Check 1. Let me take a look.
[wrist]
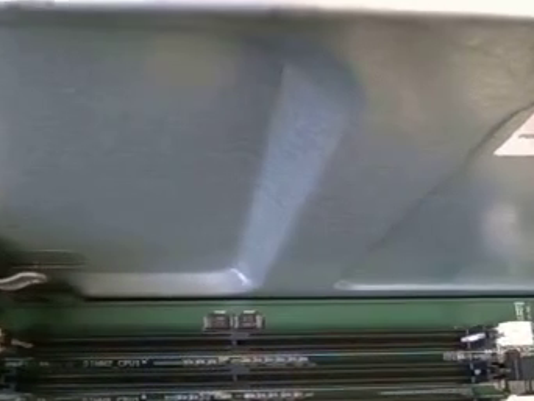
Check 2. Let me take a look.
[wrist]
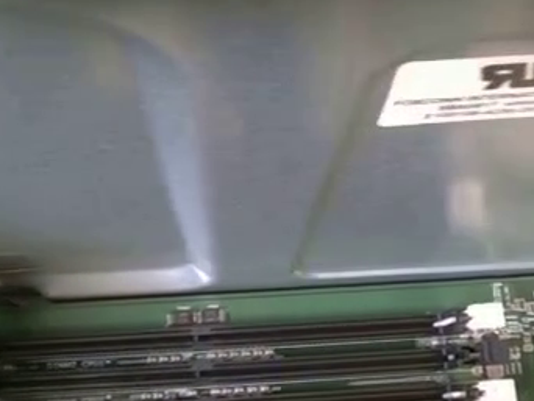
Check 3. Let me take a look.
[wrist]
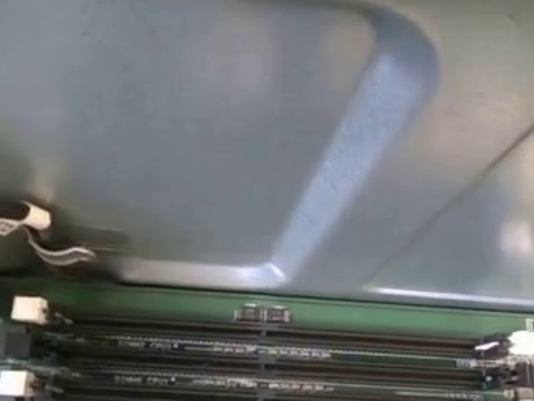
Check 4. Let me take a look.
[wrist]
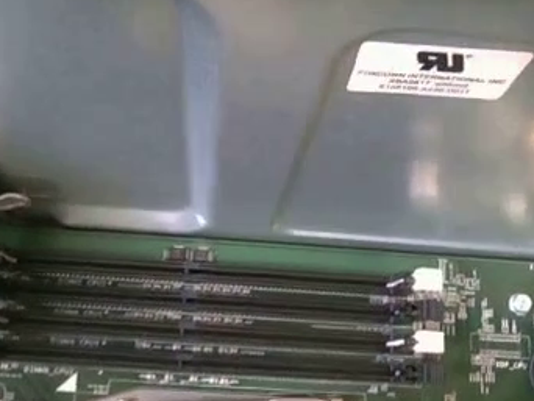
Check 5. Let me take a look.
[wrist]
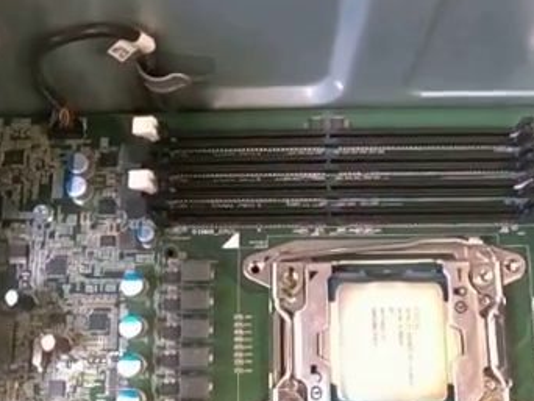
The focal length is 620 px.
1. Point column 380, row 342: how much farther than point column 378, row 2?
Approx. 0.028 metres.
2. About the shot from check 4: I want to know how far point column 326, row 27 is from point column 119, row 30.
Approx. 0.037 metres.
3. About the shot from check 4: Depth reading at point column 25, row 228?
Approx. 0.209 metres.
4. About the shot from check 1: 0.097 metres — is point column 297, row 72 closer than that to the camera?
Yep.
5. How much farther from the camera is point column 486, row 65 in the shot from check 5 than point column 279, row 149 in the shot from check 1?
0.125 metres.
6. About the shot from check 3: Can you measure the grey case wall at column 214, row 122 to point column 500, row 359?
Approx. 0.127 metres.
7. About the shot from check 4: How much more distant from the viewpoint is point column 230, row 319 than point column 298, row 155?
Approx. 0.053 metres.
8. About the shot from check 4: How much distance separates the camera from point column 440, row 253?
Approx. 0.222 metres.
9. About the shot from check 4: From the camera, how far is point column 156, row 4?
Approx. 0.104 metres.
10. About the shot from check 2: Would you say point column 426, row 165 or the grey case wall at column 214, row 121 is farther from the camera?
Point column 426, row 165.
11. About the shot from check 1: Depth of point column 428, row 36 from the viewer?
Approx. 0.063 metres.
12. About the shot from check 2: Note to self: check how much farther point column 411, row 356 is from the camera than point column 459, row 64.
Approx. 0.101 metres.
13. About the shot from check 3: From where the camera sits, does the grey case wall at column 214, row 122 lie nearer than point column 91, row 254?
Yep.
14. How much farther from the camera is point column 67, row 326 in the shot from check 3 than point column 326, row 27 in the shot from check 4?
0.072 metres.
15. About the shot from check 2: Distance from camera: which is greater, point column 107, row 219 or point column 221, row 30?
Point column 107, row 219.
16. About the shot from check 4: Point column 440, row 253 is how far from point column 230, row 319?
Approx. 0.079 metres.
